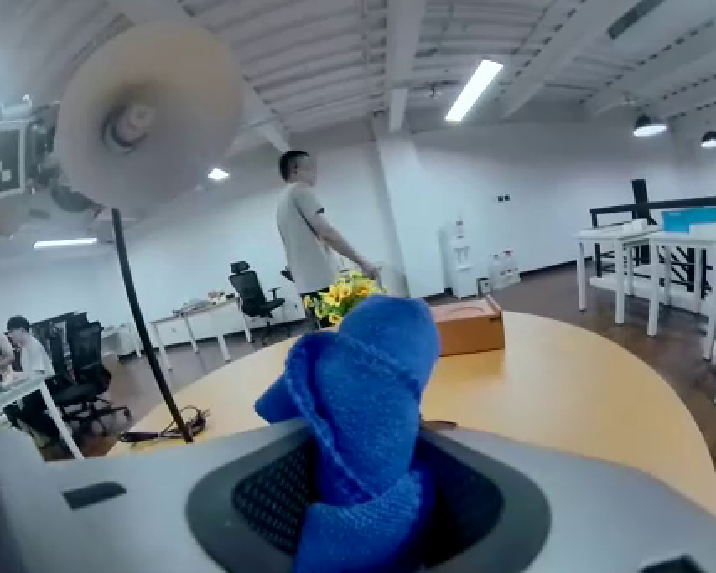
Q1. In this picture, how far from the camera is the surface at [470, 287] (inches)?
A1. 137.1 in.

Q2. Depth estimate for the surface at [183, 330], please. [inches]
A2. 173.2 in.

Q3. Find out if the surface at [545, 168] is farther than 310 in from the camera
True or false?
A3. False.

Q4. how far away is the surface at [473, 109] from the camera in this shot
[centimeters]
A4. 333.5 cm.

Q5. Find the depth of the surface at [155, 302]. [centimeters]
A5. 417.7 cm.

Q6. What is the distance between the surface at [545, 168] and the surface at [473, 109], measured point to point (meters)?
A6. 1.560 m.

